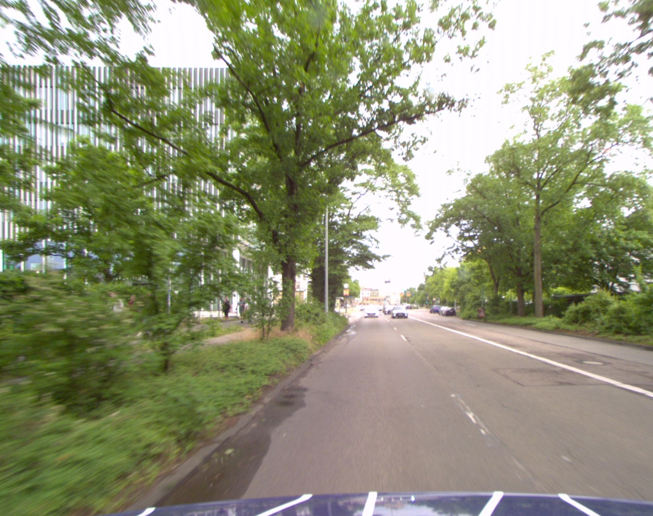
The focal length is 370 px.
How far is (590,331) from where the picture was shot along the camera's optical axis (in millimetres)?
16761

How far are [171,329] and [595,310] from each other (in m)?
20.2

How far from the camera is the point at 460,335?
16.6 meters

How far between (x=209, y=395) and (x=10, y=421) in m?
2.15

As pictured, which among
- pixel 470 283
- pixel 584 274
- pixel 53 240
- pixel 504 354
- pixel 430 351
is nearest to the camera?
pixel 504 354

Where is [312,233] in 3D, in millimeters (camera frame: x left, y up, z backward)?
(398, 814, -13290)

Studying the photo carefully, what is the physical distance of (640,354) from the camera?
10.4 metres

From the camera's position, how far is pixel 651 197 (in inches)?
757

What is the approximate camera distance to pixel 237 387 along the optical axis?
625cm

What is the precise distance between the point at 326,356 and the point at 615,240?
25.8 m

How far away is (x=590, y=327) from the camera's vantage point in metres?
16.9

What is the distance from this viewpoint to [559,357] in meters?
9.38

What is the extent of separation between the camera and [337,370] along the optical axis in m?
9.24

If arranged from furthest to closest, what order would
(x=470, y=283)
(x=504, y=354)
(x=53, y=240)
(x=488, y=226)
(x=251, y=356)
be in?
(x=470, y=283), (x=488, y=226), (x=53, y=240), (x=504, y=354), (x=251, y=356)

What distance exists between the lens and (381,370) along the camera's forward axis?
8927mm

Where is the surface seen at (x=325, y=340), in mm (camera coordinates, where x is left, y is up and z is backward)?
(-46, -3147, -13966)

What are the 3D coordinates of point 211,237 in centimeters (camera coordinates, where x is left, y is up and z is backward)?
(173, 28, -612)

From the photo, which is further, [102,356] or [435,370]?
[435,370]

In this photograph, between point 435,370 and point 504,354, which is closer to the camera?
point 435,370

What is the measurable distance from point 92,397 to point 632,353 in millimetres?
14271

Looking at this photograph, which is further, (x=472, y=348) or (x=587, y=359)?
(x=472, y=348)

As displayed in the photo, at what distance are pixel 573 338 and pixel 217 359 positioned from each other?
16322mm

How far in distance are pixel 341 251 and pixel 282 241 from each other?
12.0m
